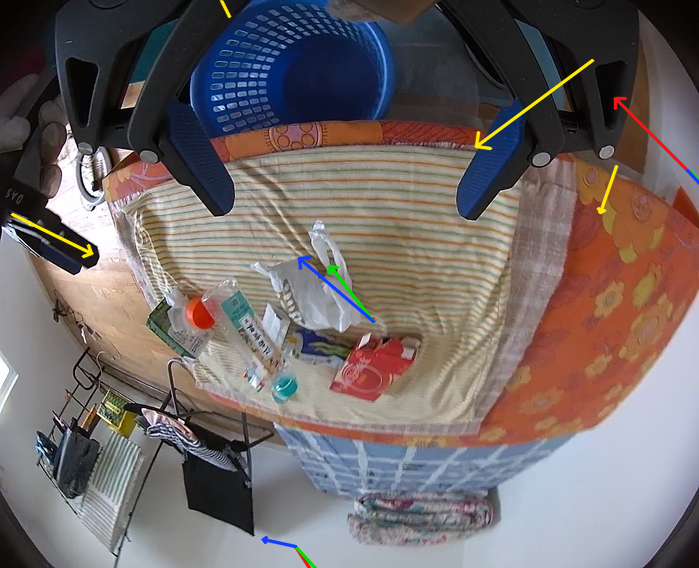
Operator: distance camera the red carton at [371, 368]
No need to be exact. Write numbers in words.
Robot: Thirteen inches
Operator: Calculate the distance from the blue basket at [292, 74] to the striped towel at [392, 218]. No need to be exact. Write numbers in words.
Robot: Sixteen inches
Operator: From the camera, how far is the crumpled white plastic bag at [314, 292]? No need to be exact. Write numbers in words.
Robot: Ten inches
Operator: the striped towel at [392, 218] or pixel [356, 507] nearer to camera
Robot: The striped towel at [392, 218]
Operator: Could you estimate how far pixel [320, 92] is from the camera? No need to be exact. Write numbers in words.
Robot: Sixteen inches
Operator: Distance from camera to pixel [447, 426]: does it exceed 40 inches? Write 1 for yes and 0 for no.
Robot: 0
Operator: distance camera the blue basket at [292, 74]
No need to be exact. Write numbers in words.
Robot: Fifteen inches
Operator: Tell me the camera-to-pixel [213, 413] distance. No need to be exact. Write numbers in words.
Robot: Sixty-three inches
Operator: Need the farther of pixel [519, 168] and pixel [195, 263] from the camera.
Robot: Pixel [195, 263]
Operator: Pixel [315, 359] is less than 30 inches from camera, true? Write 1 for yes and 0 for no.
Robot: 1
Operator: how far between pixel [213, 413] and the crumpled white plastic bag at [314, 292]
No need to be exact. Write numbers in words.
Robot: Seventy-three inches
